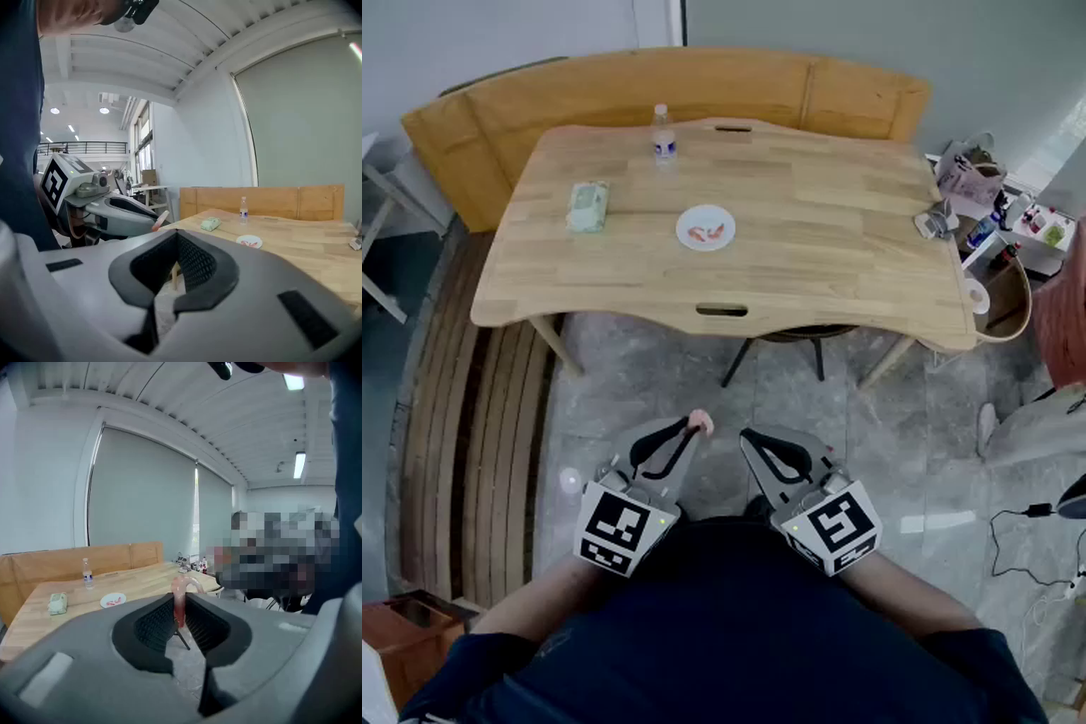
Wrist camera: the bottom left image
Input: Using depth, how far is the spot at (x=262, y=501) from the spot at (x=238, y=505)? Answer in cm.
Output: Approx. 118.9 centimetres.
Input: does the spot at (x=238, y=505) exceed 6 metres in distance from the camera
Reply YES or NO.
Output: NO.
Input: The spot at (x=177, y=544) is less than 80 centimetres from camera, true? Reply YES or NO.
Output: NO.
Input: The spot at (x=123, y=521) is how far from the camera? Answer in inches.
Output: Approx. 48.4 inches.
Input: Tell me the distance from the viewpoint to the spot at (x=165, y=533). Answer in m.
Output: Approx. 1.700 metres.
